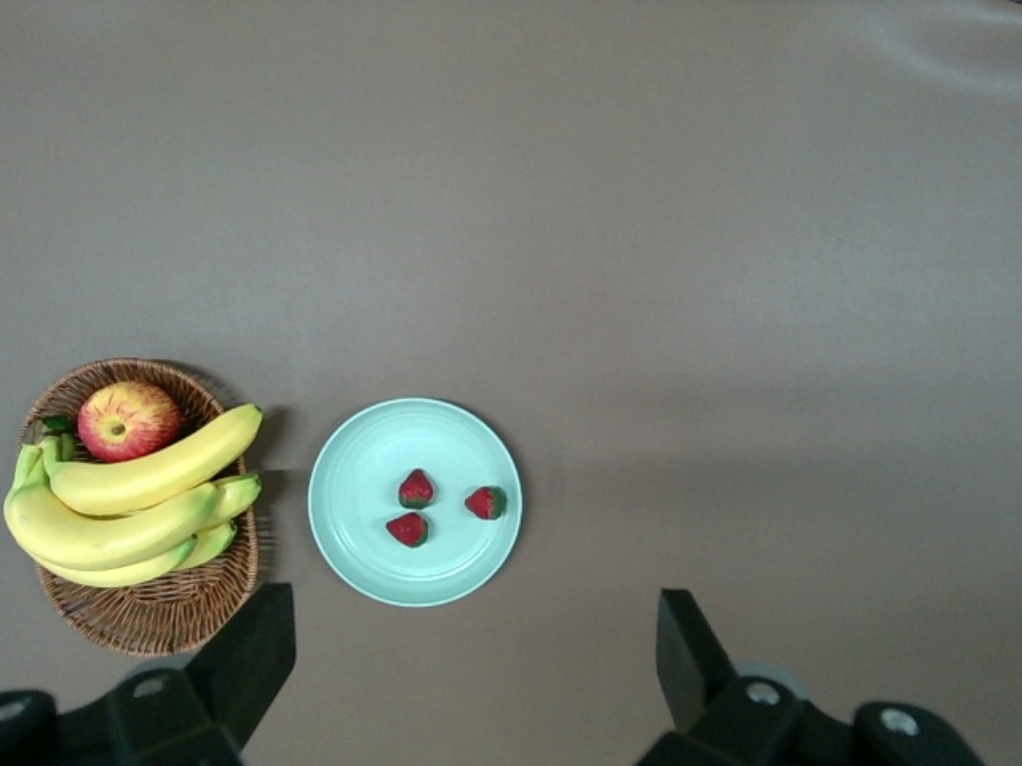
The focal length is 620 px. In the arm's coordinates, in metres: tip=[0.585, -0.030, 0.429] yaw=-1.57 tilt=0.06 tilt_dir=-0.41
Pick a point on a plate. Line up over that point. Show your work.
Plate: pixel (360, 455)
Spot straight below the gripper: (496, 441)
Offset right in the picture ≈ -0.129 m
Offset up in the picture ≈ -0.013 m
Picture right, in the arm's axes = (cos(yaw), sin(yaw)) = (cos(-1.57), sin(-1.57)) = (0.001, -1.000)
Picture up, in the arm's axes = (-sin(yaw), cos(yaw)) = (1.000, 0.001)
Move = offset right × picture right + offset up × picture up = -0.129 × (0.001, -1.000) + (-0.013) × (1.000, 0.001) = (-0.013, 0.129) m
Goal = tip + move = (0.585, -0.030) + (-0.013, 0.129) = (0.572, 0.099) m
Length of the move = √((-0.013)² + 0.129²) = 0.130 m
Lined up before moving (within 0.02 m)? 0.130 ≥ 0.02, so no
